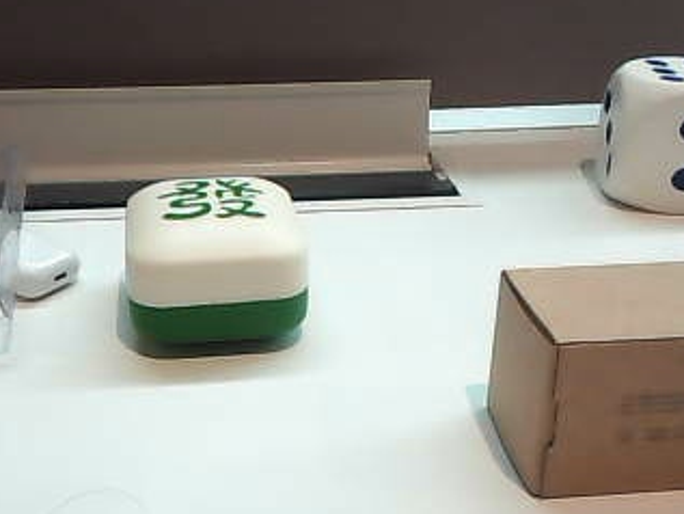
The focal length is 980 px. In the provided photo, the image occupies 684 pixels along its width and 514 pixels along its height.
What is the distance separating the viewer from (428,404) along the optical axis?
1.423 ft

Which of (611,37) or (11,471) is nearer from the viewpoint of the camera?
(11,471)

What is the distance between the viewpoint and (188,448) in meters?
0.400

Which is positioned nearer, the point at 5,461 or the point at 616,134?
the point at 5,461

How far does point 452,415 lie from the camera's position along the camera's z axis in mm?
427

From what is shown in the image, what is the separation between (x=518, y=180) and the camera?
696 millimetres

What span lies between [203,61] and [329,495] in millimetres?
437

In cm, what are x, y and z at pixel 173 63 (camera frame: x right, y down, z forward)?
(-12.5, -14.3, 72.6)

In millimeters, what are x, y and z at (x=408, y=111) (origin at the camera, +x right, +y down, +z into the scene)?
(49, -108, 736)

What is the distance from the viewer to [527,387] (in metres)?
0.377

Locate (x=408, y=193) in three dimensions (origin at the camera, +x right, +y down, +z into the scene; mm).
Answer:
(45, -43, 671)

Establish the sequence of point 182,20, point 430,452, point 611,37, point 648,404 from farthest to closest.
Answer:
point 611,37 → point 182,20 → point 430,452 → point 648,404

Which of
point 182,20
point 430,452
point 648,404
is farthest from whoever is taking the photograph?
point 182,20

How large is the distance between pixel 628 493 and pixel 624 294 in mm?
76

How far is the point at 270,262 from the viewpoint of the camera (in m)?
0.452

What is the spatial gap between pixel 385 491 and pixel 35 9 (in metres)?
0.474

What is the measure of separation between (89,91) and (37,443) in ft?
1.177

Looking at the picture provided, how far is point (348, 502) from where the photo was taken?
371 millimetres

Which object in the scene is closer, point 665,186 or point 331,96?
point 665,186

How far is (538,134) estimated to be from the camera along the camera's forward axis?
0.790m

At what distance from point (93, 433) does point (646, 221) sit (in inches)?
15.15

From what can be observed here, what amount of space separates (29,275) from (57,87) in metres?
0.251

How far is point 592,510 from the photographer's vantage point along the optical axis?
37.1cm
